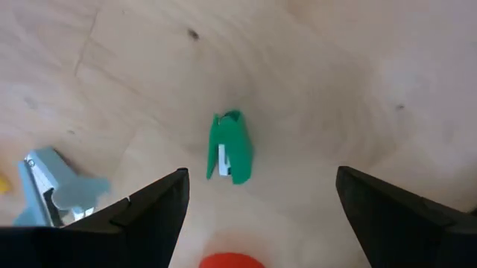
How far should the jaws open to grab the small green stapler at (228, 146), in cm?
2.4 cm
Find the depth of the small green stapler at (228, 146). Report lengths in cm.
12.5 cm
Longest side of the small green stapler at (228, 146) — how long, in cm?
3.6 cm
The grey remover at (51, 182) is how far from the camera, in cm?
14.6 cm
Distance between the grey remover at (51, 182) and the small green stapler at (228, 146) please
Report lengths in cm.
11.5 cm
